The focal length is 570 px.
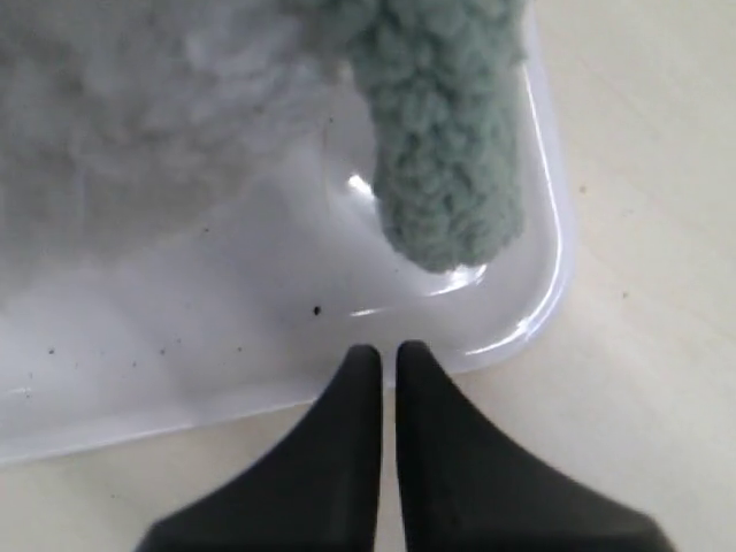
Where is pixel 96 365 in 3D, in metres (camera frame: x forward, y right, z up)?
(0.160, -0.076, -0.031)

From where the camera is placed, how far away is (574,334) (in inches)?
6.33

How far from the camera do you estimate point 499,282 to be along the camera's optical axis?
16.1cm

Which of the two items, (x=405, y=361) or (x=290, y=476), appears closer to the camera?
(x=290, y=476)

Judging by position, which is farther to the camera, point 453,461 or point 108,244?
point 108,244

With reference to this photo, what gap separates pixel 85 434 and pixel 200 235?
64 mm

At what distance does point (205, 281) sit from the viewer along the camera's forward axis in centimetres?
15.9

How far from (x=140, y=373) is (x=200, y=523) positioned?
0.374 feet

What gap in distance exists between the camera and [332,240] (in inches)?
6.27

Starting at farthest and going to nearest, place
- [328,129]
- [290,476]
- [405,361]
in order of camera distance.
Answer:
1. [328,129]
2. [405,361]
3. [290,476]

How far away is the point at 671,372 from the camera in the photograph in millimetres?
162

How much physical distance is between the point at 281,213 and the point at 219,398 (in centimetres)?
5.5

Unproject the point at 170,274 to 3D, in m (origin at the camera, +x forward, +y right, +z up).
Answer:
(0.159, -0.055, -0.006)

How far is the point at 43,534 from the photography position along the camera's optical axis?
162mm

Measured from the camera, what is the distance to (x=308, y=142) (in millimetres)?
155

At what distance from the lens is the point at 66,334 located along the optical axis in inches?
6.28

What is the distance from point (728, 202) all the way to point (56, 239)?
7.31 inches

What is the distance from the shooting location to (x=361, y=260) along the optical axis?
0.160 m

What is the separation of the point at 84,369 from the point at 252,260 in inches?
2.19

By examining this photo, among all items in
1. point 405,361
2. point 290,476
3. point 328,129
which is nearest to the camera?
point 290,476

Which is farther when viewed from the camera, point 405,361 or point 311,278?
point 311,278

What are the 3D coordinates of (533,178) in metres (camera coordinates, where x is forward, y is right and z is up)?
(0.159, 0.047, 0.021)
